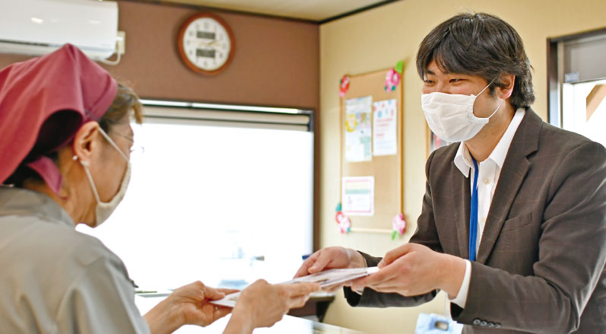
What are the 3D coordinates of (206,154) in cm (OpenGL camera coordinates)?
(-69, 9, -452)

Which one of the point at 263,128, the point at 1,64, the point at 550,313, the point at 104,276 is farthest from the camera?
the point at 263,128

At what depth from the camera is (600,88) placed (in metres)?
3.23

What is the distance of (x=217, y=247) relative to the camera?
453cm

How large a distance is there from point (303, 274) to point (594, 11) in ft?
7.41

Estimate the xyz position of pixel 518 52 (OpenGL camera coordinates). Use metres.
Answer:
(0.58, 0.31, -1.71)

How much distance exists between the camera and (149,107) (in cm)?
430

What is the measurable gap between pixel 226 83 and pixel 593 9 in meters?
2.44

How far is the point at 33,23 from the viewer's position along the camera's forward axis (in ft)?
12.1

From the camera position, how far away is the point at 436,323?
146 inches

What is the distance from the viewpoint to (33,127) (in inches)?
41.3

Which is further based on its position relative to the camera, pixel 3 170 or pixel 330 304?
pixel 330 304

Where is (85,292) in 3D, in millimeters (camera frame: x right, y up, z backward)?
(-347, -200, -1005)

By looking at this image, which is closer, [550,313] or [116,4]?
[550,313]

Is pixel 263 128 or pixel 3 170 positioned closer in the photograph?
pixel 3 170

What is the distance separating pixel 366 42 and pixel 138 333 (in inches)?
142

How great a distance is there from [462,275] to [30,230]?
916 millimetres

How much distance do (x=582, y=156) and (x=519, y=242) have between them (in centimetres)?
26

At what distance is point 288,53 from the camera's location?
4746 millimetres

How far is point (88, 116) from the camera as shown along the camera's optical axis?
1149 mm

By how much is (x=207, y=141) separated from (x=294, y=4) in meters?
1.15

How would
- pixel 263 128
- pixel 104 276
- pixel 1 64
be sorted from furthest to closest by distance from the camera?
1. pixel 263 128
2. pixel 1 64
3. pixel 104 276

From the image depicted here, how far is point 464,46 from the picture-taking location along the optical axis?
1.66 meters
